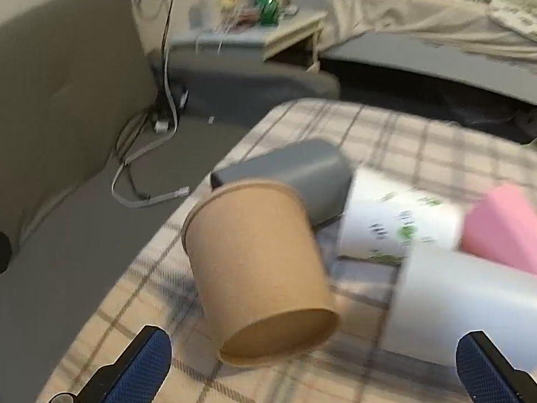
(1) Am I right that the brown paper cup seen at (249,242) is wider than 30 mm?
Solution: Yes.
(2) please estimate depth for the brown paper cup seen at (249,242)
Tell me briefly.
Solution: Approximately 181 mm.
(3) what length is the brown paper cup seen at (249,242)
Tell me briefly.
Solution: Around 115 mm, longest side.
